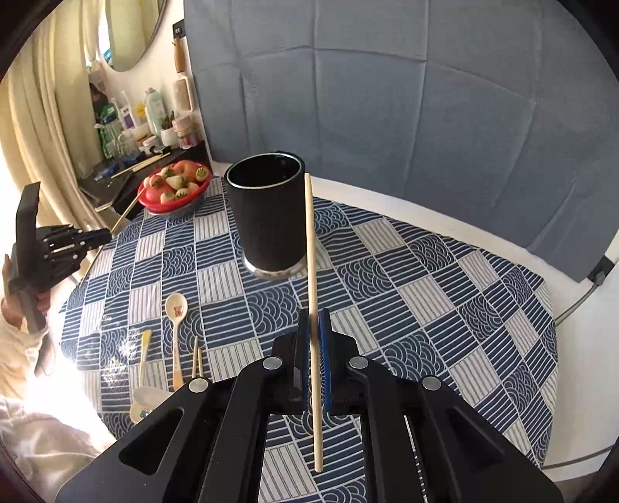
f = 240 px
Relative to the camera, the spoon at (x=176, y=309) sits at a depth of 33.1 centimeters.
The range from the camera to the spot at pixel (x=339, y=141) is 46.1 centimeters.
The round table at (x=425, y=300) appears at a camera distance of 33.9 centimeters.
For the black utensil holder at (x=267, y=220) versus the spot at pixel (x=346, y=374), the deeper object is the black utensil holder at (x=267, y=220).
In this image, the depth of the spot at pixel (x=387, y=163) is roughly 44.7 centimeters.
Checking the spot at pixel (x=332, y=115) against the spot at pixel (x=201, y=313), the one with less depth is the spot at pixel (x=201, y=313).
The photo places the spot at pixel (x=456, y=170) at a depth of 37.7 centimeters.
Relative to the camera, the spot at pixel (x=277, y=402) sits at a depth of 6.8 centimeters.
